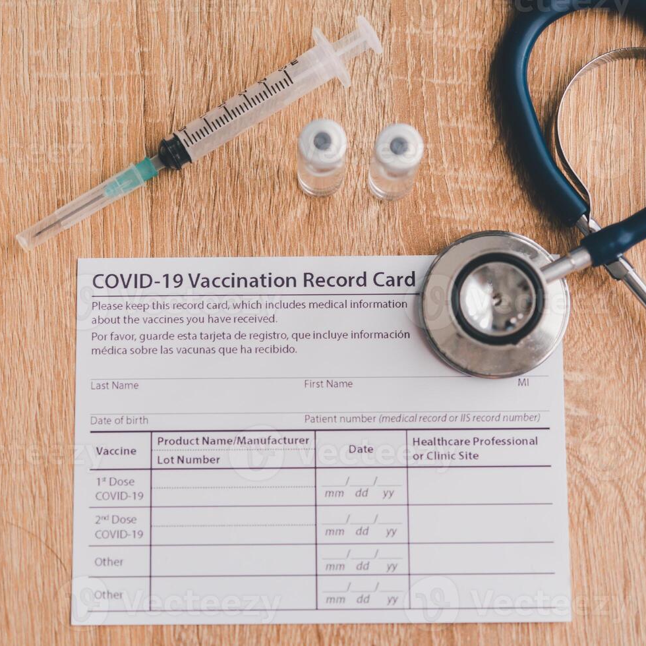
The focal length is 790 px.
Question: is the stethoscope chest piece thinner than 7 centimeters across
Answer: yes

Question: Quick one: depth of the stethoscope chest piece? Use centimetres.
Answer: About 23.2 centimeters.

Question: How far is the syringe needle at (89,203) from the syringe at (219,126)? Use centimetres.
Answer: About 4.7 centimeters apart.

